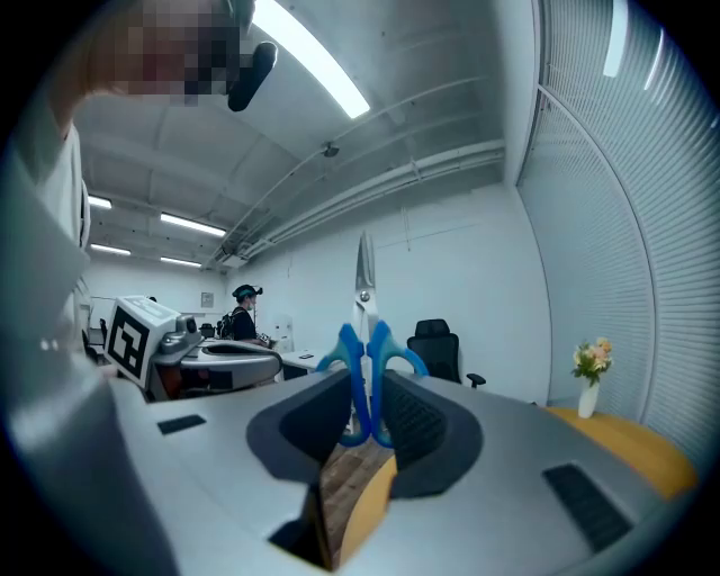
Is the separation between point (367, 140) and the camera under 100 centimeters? No
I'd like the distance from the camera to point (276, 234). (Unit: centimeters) Approximately 276.7 centimeters
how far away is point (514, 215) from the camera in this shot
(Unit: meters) Approximately 1.490 meters
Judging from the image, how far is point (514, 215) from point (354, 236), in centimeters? Approximately 215.5 centimeters
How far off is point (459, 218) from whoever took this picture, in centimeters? Approximately 183.8 centimeters
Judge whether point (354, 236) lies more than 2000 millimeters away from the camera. Yes
